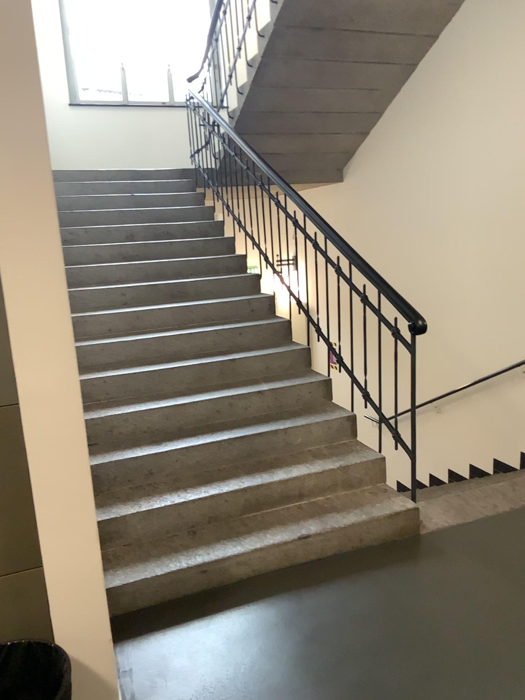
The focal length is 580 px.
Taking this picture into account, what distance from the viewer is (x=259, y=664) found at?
208 cm

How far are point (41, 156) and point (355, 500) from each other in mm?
2268

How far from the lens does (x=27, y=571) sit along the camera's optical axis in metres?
1.75

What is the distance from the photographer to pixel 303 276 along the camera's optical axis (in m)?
4.07

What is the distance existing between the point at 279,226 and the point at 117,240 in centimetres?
140

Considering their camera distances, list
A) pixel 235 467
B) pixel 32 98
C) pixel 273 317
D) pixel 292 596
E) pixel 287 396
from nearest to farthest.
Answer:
1. pixel 32 98
2. pixel 292 596
3. pixel 235 467
4. pixel 287 396
5. pixel 273 317

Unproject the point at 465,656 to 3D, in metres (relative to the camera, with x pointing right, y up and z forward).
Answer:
(0.73, -1.12, 2.07)

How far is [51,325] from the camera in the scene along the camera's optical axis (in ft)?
5.19

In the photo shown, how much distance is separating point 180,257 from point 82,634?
3.45m

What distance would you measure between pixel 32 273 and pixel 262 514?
1.79 metres

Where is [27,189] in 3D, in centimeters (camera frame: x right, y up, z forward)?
(-61, 40, 152)

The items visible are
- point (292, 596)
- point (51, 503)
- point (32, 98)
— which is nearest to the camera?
point (32, 98)

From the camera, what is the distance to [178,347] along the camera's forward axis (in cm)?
385

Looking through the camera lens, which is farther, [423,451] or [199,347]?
[199,347]

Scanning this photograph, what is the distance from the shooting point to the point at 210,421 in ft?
10.9

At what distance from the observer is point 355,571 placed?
8.57 ft

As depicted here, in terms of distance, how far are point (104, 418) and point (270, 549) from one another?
1238mm

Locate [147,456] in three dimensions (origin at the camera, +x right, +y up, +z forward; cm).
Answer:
(-60, -60, 306)

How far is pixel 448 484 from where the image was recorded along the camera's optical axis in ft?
11.0

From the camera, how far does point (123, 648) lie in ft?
7.23

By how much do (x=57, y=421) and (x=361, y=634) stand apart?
1420 mm

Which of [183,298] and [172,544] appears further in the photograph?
[183,298]

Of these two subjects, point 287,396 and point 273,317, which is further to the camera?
point 273,317
